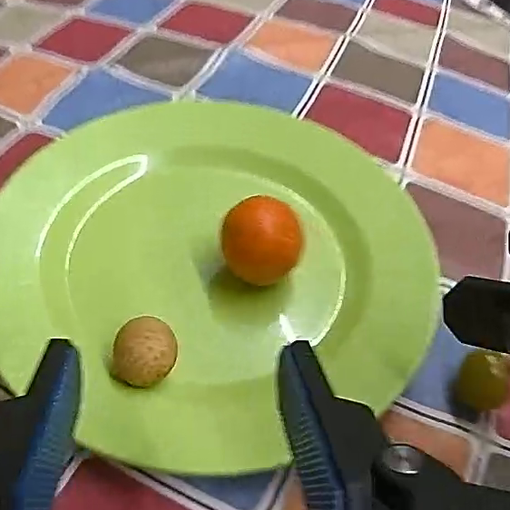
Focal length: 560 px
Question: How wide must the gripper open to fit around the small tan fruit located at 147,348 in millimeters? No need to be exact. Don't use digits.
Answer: twenty-five millimetres

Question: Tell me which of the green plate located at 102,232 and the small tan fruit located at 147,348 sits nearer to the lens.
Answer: the small tan fruit

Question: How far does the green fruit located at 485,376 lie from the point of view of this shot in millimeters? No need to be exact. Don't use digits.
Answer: two hundred millimetres

